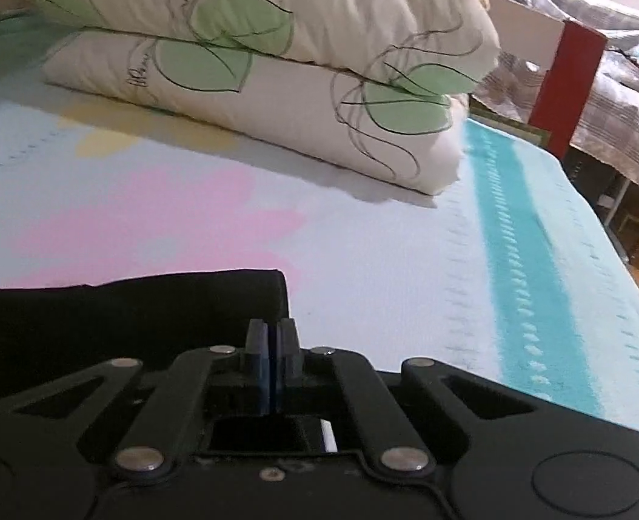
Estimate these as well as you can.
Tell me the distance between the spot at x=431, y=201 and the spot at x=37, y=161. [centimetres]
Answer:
Around 47.4 centimetres.
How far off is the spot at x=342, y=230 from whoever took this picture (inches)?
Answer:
The depth is 17.8 inches.
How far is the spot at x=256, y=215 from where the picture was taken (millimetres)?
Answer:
It's about 436 millimetres away.
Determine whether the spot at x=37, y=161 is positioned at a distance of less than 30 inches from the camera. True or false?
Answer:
True.
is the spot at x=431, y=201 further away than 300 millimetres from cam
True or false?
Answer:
True.
